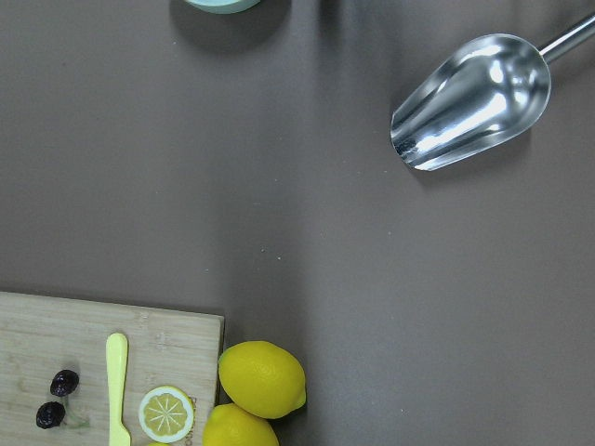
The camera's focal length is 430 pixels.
Tell me the distance from the viewpoint to pixel column 66, row 197. (Unit: cm)
Answer: Roughly 48.7 centimetres.
Quick one: depth of pixel column 186, row 256, in cm?
Answer: I'd say 46.9 centimetres.
Determine whether pixel column 337, row 428 is positioned farther from the camera than pixel column 561, row 38.
Answer: yes
In this picture, how far from the camera is pixel column 367, row 399, in cm?
Answer: I'd say 44.5 centimetres.
What depth does the camera see pixel column 558, row 22 at, in cm?
Answer: About 43.1 centimetres from the camera.
